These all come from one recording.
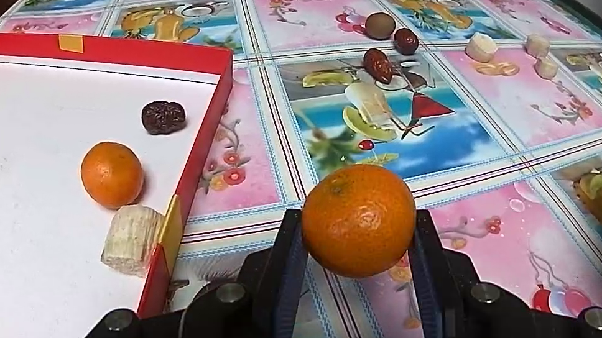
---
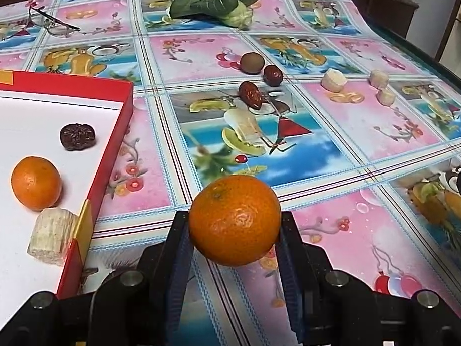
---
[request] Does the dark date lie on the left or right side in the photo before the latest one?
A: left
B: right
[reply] A
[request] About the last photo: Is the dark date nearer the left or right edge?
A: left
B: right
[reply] A
